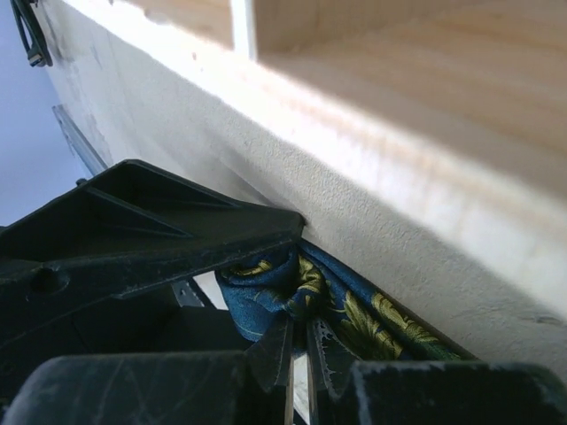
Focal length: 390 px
<question>Estimate the camera's range to the spot at (1, 99). (Unit: metres)</question>
<answer>0.597</answer>
<question>So how far is the spot at (38, 228) from the spot at (116, 234), in metres?</question>
<answer>0.024</answer>
<question>What's the z-distance of the spot at (38, 228) from the camera, in metres?</question>
<answer>0.133</answer>
<question>please estimate depth for the spot at (47, 161)
(Unit: metres)</question>
<answer>0.687</answer>
<question>Can you tell me whether the spot at (116, 234) or the spot at (1, 361) is closer to the camera?</question>
<answer>spot at (1, 361)</answer>
<question>Give me the direct distance from the spot at (361, 296) to the spot at (362, 339). (Unit: metres)</question>
<answer>0.015</answer>
